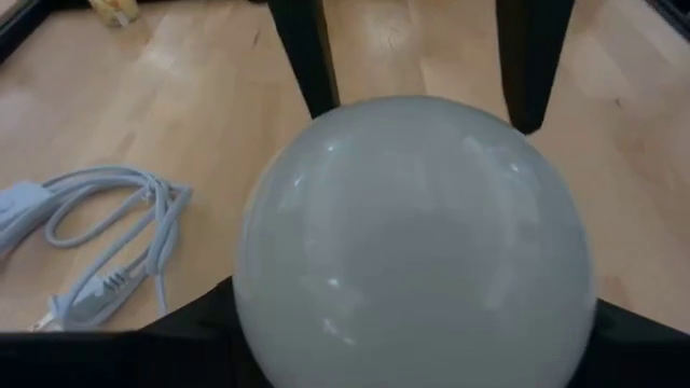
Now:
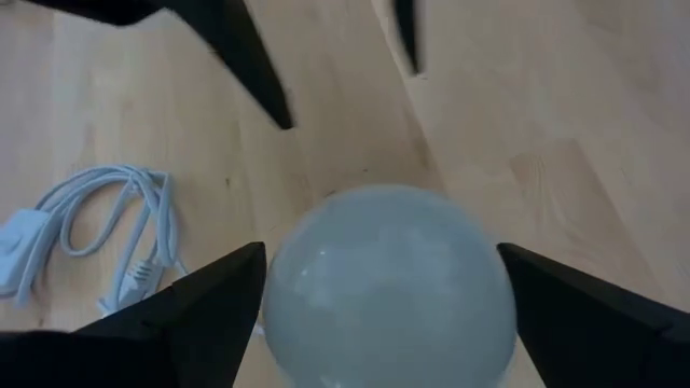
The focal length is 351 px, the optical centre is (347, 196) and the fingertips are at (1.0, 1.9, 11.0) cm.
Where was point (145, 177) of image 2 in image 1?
[163, 186]
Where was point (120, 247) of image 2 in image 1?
[102, 249]
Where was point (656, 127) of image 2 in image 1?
out of view
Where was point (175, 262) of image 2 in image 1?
[158, 275]
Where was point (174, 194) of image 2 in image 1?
[183, 212]
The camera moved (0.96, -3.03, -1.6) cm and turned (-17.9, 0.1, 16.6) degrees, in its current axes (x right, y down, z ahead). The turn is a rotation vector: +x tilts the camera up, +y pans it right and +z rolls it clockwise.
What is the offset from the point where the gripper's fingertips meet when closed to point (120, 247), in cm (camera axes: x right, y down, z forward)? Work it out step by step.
In image 1: (102, 249)
Lens distortion: small
Without the rotation = (102, 249) rotated by (17.9, -0.1, -16.6) degrees = (117, 207)
Shift in y = 207 - 247 = -40 px
Pixels from centre = 207 - 196 = 11 px
Depth = (focal length * move down - pixels from centre * move ahead) / shift = (351 * (-3.03) - 11 * (-1.6)) / (-40) = (-1063.53 - (-17.6)) / (-40) = -1045.93 / (-40) = 26.1 cm
Right of the camera: about -17.2 cm
Down from the camera: about 3.8 cm
From the fingertips = (right, down, depth) - fingertips = (-17.2, 3.8, 26.1) - (1.0, 1.9, 11.0) = (-18.2, 1.9, 15.1) cm
Between the fingers? no
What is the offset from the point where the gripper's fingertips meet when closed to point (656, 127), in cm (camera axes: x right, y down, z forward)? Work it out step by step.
In image 1: out of view, so can't triangulate
Estimated depth: about 21.3 cm
Right of the camera: about 19.0 cm
Down from the camera: about -4.3 cm
From the fingertips = (right, down, depth) - fingertips = (19.0, -4.3, 21.3) - (1.0, 1.9, 11.0) = (18.0, -6.2, 10.3) cm
Between the fingers? no
